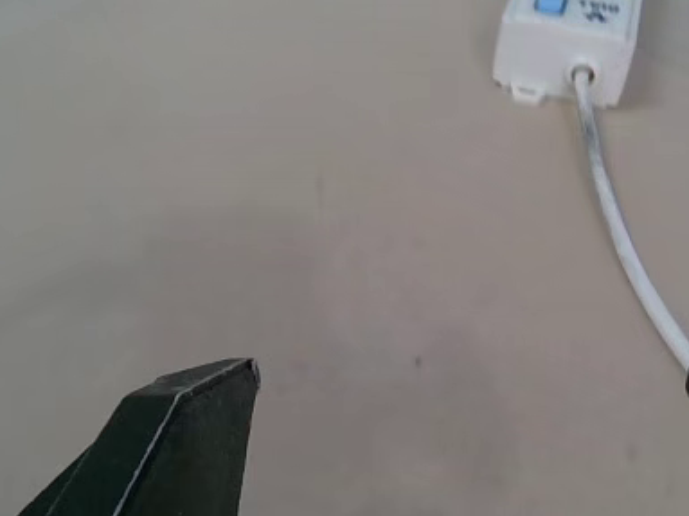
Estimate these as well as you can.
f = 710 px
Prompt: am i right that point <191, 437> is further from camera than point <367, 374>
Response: no

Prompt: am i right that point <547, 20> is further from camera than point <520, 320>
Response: yes

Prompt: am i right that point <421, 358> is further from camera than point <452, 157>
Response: no

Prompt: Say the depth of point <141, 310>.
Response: Close to 24.1 cm.

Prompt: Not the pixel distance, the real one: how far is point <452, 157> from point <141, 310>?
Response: About 14.2 cm apart.

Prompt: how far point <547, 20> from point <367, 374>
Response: Around 17.4 cm.

